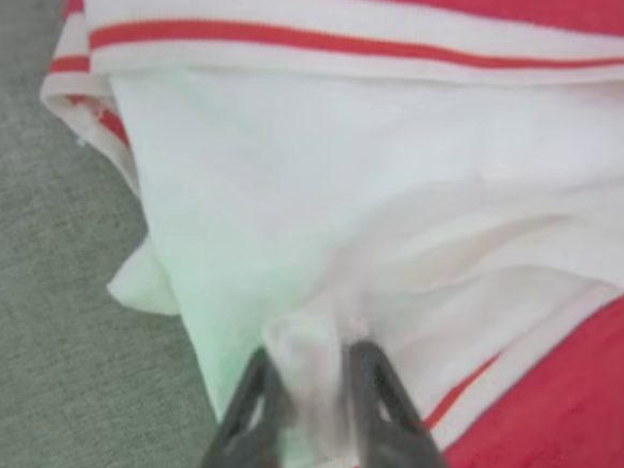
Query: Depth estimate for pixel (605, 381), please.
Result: Looks like 0.155 m.
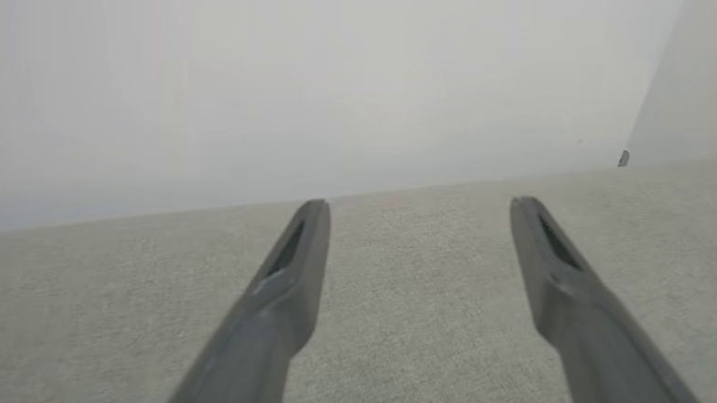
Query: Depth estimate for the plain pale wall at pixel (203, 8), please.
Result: Looks like 0.399 m.
